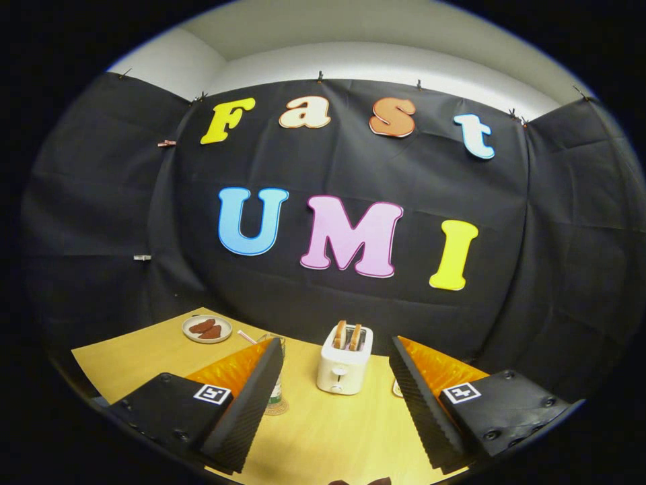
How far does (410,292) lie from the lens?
0.712 meters

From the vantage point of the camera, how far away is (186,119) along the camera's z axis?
1.015m

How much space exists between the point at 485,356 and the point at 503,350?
0.085m

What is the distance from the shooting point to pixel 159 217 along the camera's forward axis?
96.7cm

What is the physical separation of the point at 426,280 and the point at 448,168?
48.1cm

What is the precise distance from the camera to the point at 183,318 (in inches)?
29.49

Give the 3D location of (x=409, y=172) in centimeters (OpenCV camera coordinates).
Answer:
(30.5, -29.4, 71.5)

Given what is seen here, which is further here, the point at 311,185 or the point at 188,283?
the point at 188,283

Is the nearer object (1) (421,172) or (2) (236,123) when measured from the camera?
(1) (421,172)

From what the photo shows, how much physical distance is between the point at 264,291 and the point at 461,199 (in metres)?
0.857

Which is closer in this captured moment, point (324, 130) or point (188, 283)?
point (324, 130)

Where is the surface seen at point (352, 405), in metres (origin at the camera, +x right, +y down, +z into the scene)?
(0.062, 0.458, 0.393)

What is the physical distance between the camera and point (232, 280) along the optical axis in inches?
34.82

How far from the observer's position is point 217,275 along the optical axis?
908 millimetres

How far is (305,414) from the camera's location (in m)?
0.348

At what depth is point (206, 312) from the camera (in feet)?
2.848

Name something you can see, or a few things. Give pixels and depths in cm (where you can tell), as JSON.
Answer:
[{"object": "wooden table", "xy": [319, 438]}, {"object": "thin pink straw-like stick", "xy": [247, 335]}, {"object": "white toaster", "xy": [344, 369], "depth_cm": 42.5}, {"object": "small plate", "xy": [208, 329], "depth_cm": 68.2}, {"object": "round brownish coaster", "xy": [277, 407], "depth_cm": 33.9}]

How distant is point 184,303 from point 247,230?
627mm
